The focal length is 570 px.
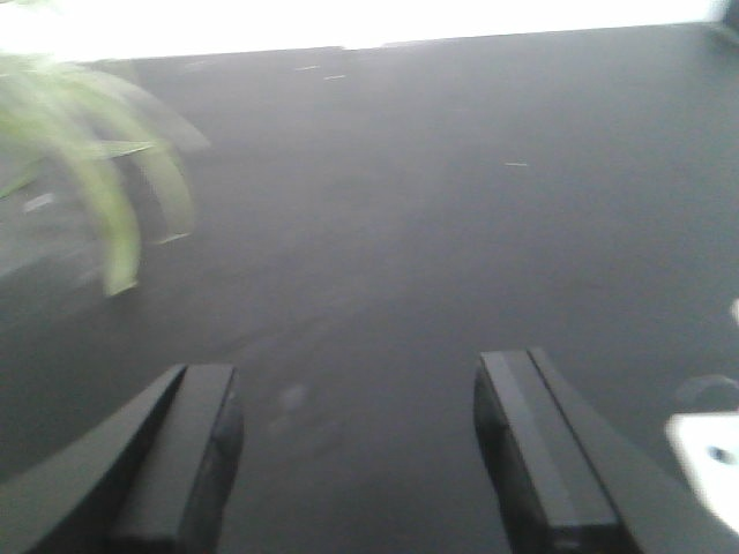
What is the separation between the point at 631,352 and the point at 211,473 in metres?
0.299

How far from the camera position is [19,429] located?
0.308 metres

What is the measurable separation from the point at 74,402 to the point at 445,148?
35.2cm

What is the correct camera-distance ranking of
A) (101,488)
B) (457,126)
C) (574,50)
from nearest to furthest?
(101,488), (457,126), (574,50)

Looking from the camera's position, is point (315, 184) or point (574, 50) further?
point (574, 50)

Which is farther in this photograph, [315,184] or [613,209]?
[315,184]

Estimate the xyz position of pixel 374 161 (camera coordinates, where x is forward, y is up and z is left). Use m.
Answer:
(0.502, 0.080, -0.015)

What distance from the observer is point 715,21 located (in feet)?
2.307

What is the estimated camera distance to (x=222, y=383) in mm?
109

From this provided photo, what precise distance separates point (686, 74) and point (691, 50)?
73 mm

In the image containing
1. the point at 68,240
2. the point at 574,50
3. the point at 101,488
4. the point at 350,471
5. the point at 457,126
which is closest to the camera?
the point at 101,488

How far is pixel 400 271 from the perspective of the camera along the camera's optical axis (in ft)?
1.285

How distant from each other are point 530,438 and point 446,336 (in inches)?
10.14

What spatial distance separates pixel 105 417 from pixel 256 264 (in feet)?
0.454

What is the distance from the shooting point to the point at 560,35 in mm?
702

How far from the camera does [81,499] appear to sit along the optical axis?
7.0 cm

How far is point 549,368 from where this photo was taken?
10.9 centimetres

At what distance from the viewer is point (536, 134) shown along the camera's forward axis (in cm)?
52.4

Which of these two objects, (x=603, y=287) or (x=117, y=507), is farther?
(x=603, y=287)

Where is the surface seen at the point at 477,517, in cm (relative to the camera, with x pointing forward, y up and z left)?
(26.4, -12.2, -5.5)

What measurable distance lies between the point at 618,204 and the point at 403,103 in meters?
0.238

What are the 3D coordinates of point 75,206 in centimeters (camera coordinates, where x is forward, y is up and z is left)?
(46.2, 3.7, 22.7)

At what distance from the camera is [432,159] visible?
0.497 m
